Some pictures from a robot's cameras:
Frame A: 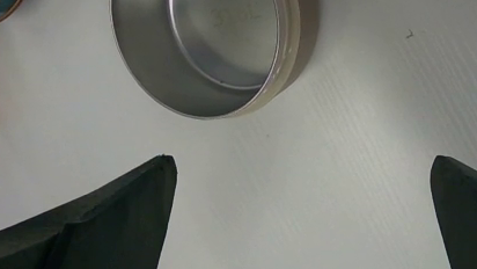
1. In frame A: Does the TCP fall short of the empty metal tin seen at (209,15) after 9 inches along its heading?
no
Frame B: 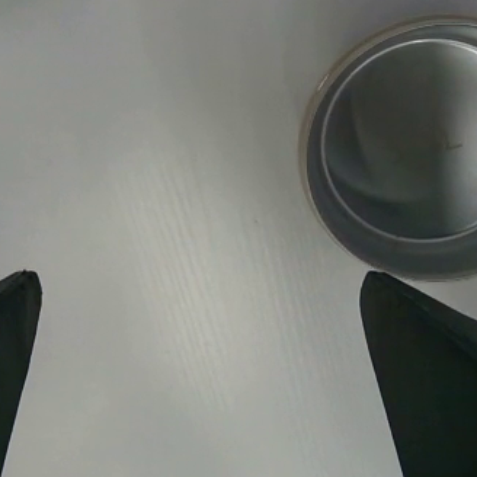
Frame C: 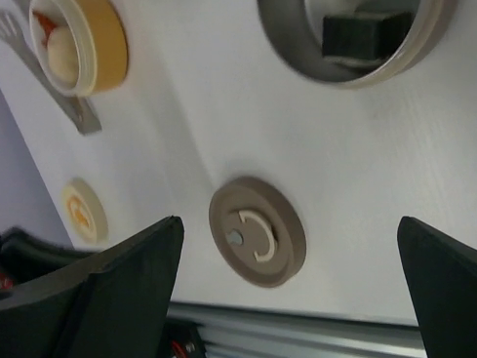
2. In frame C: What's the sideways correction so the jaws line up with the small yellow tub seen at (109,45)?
left 7.8 inches
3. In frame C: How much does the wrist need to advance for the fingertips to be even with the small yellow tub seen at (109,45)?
11.6 inches
